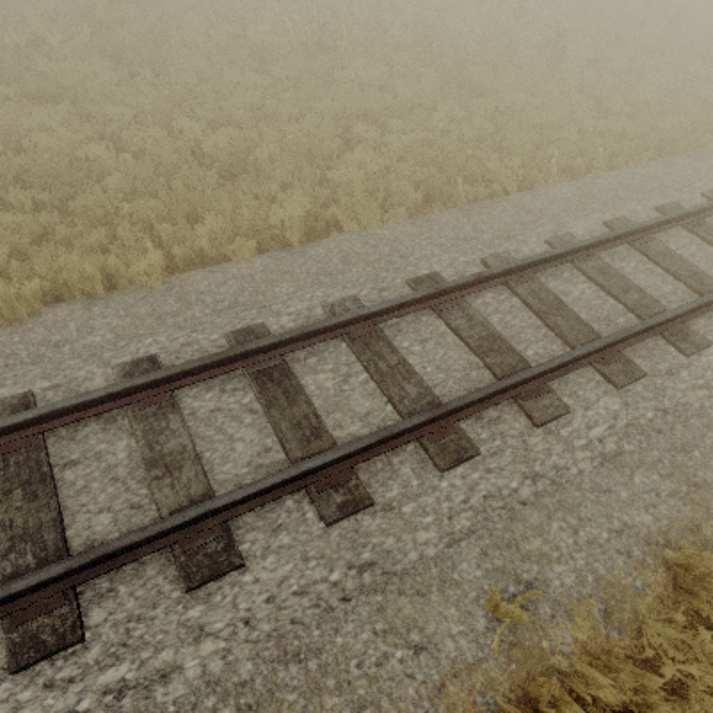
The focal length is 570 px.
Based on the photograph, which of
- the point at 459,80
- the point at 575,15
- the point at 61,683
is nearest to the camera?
the point at 61,683

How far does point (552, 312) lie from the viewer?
20.8 ft

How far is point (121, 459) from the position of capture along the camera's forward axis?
507 centimetres

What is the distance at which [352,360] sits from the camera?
589cm

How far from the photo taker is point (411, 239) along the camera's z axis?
7.76 metres

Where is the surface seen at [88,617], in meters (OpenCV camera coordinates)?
(-1.81, 1.81, 4.12)

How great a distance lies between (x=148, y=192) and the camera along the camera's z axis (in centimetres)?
918

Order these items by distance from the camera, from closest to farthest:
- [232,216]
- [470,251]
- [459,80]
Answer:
[470,251] < [232,216] < [459,80]

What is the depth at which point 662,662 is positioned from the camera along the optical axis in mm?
4221

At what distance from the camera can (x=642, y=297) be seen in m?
6.54

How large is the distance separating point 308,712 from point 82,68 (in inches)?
475

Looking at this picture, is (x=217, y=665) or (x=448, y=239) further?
(x=448, y=239)

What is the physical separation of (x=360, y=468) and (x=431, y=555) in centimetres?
96

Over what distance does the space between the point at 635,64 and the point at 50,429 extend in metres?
14.5

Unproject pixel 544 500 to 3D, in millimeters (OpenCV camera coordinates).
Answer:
(1687, 1282, 4816)

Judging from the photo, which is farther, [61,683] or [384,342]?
[384,342]

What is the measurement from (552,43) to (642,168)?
274 inches

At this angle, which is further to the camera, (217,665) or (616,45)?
(616,45)

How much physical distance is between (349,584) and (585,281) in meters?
4.72

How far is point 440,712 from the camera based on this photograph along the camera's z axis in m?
3.77

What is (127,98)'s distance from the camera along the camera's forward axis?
36.1ft

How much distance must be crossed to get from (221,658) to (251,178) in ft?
24.4

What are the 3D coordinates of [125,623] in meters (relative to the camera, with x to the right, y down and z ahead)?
(-1.55, 1.84, 4.07)
